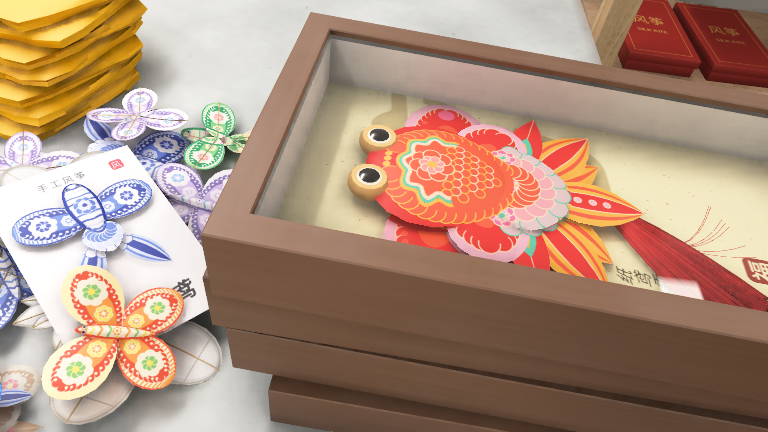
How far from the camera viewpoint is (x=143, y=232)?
38.6 centimetres

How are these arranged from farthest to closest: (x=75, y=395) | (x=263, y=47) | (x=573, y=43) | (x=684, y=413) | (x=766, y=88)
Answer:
1. (x=766, y=88)
2. (x=573, y=43)
3. (x=263, y=47)
4. (x=75, y=395)
5. (x=684, y=413)

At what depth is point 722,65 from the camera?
154.1cm

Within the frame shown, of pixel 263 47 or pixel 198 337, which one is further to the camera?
pixel 263 47

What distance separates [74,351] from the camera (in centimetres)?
32.1

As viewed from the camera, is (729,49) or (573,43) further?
(729,49)

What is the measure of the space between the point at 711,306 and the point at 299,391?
206 millimetres

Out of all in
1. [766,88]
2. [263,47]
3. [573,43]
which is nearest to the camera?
[263,47]

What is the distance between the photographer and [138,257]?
37.2 centimetres

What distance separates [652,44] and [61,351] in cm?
165.3

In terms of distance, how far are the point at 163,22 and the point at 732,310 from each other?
60.0cm

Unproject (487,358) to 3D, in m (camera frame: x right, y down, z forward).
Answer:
(0.051, 0.070, 0.278)

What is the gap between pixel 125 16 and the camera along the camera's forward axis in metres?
0.516

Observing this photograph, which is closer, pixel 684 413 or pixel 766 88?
pixel 684 413

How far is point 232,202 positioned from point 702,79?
5.556 feet

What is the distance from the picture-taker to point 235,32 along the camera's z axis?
0.622 m

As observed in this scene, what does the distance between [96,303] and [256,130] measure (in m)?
0.161

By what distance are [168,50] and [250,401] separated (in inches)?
15.56

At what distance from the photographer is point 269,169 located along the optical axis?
0.816ft

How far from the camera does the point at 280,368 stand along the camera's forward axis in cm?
31.1

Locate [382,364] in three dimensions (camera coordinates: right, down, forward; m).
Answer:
(-0.001, 0.076, 0.291)

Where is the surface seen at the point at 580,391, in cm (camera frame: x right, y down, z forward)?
(9.9, 8.8, 28.6)

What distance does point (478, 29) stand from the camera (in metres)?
0.685
